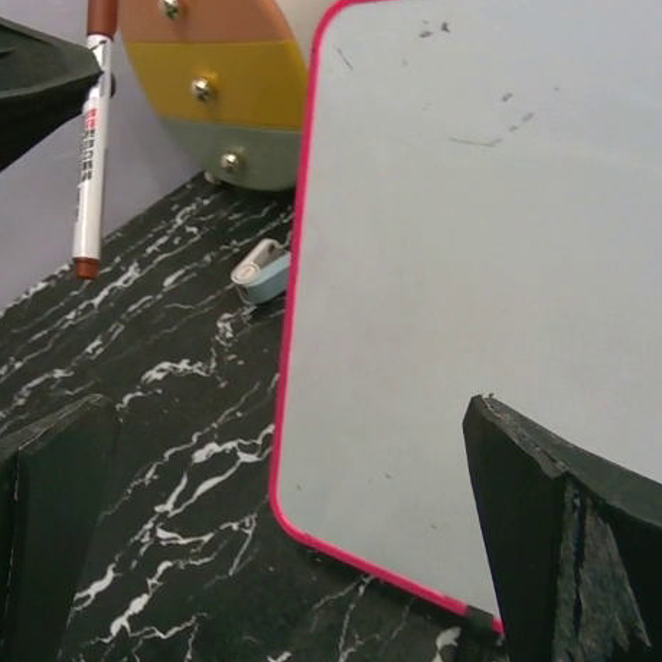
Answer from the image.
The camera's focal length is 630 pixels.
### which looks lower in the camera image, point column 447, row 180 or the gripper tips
In the camera image, the gripper tips appear lower than point column 447, row 180.

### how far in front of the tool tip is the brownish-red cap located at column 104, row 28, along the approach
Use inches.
Something like 7.0 inches.

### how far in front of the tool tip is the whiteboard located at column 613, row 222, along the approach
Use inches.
Something like 4.5 inches.

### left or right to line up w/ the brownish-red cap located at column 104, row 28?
Going by the photo, left.

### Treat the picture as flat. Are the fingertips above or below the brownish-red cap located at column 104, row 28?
In the picture, the fingertips are below the brownish-red cap located at column 104, row 28.

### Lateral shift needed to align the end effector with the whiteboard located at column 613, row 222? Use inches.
Probably 5.0 inches right.

